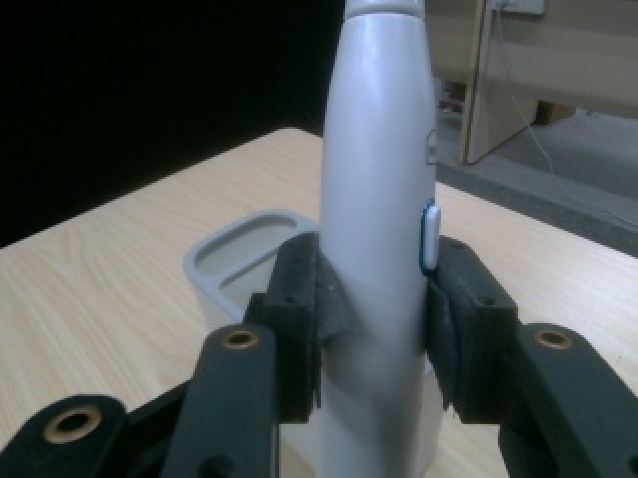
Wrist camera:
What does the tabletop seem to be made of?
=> Light wood or wood laminate.
What is the depth value of the toothbrush @ (377, 200)? Roughly is fine.
=> The camera is 85 millimeters from the toothbrush @ (377, 200).
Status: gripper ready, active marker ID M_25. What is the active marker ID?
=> The active marker ID is M_25.
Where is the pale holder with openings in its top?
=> It is on the table, behind the object held in the gripper.
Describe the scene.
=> A dark gripper holds a white, rounded handle with a button on its side upright between its jaws. Behind it, a pale container stands on a light wood-grain table. The background is black on the left, with furniture panels, a cable and a grey floor on the right.
What's the range from the camera to the surface at (130, 345)? Roughly is fine.
=> Maybe 344 millimeters.
How far back from the lens is the surface at (573, 186)? Roughly is fine.
=> Depth: 1568 millimeters.
